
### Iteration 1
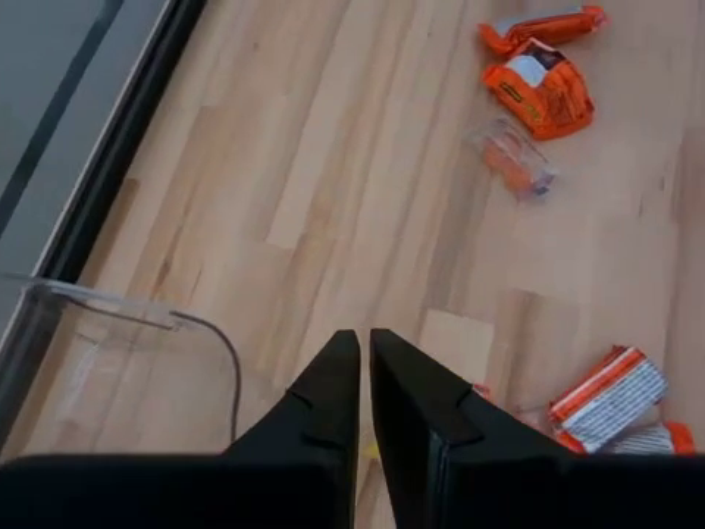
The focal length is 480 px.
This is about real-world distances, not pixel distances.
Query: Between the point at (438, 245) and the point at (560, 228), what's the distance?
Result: ~7.8 cm.
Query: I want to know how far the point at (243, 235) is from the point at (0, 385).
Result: ~19.3 cm.

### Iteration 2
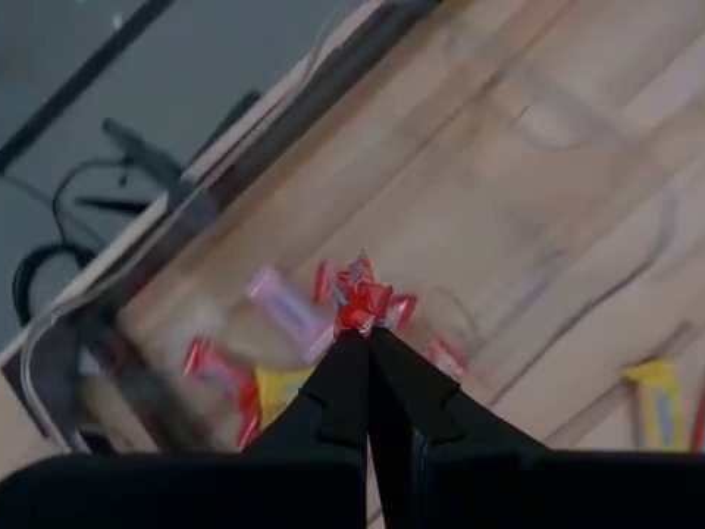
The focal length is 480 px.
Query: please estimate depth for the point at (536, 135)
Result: ~30.2 cm.
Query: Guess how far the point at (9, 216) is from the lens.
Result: ~132.2 cm.
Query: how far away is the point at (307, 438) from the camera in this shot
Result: ~6.0 cm.
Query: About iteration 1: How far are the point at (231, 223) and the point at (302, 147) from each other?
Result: ~7.9 cm.
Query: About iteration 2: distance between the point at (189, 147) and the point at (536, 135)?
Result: ~115.1 cm.

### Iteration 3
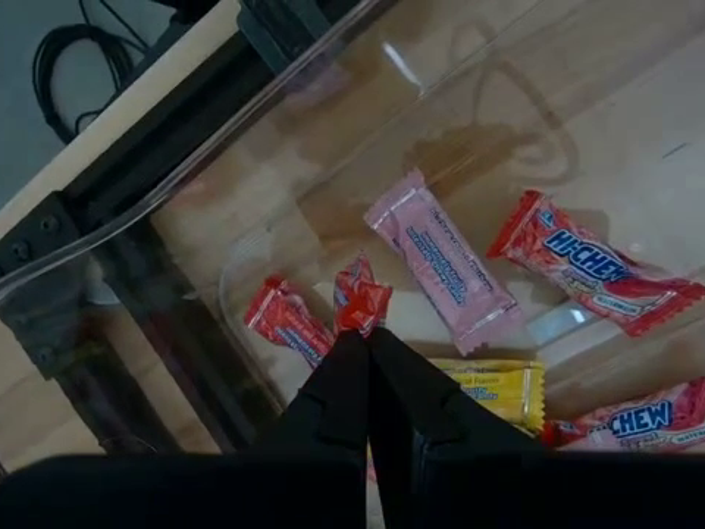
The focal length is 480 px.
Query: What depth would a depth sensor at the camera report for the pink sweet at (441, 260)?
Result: ~17.2 cm.

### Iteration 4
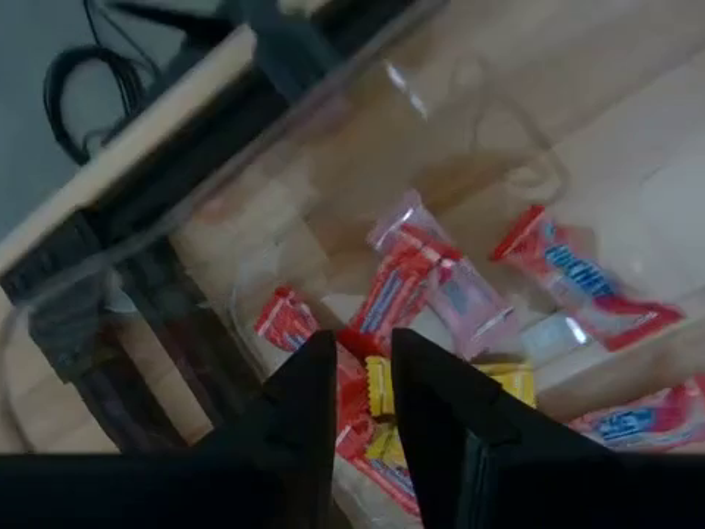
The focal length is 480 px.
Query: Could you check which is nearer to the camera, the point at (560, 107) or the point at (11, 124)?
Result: The point at (560, 107).
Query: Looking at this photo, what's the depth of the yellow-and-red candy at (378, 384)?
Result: ~19.0 cm.
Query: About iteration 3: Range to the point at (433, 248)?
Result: ~17.2 cm.
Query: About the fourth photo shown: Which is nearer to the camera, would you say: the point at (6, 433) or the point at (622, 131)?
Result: The point at (622, 131).
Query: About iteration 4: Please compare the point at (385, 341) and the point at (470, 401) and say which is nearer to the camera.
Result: The point at (470, 401).
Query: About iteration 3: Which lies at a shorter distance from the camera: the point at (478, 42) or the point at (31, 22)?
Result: The point at (478, 42).
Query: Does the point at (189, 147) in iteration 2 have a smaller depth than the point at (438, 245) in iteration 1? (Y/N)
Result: N.
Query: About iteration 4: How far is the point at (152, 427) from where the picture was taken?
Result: ~21.3 cm.
